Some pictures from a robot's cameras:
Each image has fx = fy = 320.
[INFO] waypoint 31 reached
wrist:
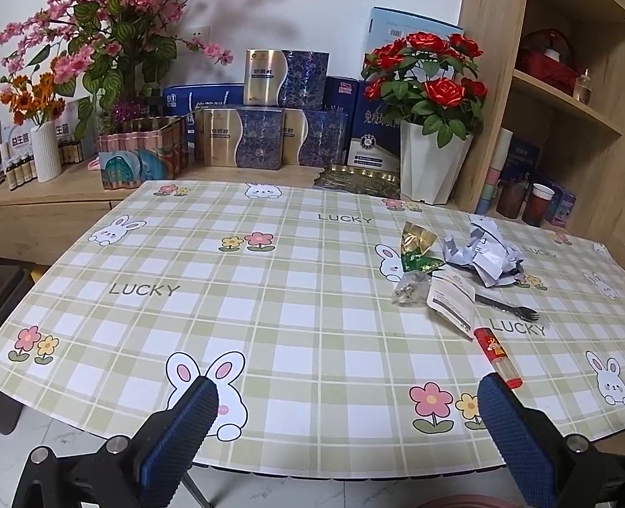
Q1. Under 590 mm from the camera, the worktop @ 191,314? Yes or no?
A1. Yes.

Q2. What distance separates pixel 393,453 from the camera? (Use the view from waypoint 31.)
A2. Around 209 mm.

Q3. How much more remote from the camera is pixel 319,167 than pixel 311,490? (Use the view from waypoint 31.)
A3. Around 335 mm.

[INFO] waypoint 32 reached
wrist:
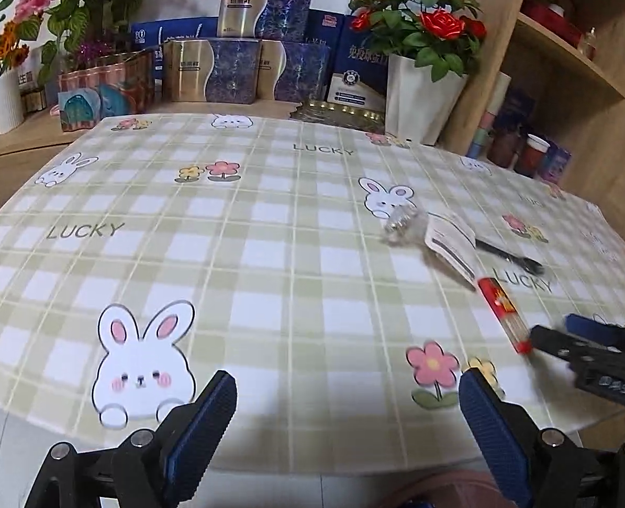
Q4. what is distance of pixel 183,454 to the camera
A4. Around 68 mm.

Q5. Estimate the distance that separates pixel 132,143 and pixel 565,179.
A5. Around 1065 mm.

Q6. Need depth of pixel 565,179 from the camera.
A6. Around 720 mm.

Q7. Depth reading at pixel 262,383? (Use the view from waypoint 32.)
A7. Around 182 mm.

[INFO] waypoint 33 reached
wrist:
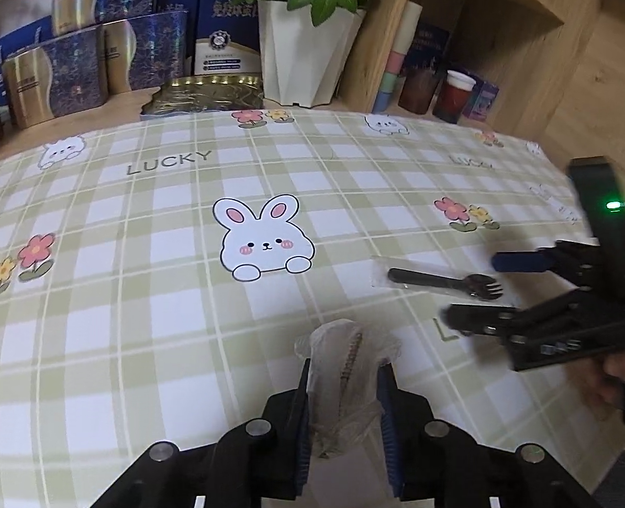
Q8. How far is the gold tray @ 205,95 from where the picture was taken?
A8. Around 522 mm.

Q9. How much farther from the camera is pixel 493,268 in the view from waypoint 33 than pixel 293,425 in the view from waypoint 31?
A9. 43 mm.

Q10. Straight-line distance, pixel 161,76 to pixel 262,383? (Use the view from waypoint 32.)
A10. Around 857 mm.

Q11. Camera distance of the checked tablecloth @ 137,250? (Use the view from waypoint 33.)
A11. Around 221 mm.

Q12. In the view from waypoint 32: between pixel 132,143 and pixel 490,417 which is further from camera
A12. Pixel 132,143.

